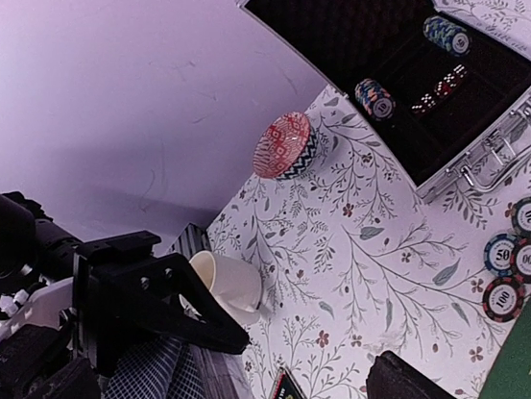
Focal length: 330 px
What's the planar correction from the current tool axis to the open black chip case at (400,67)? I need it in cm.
right 23.4 cm, up 10.2 cm
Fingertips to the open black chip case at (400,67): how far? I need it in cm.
44.1 cm
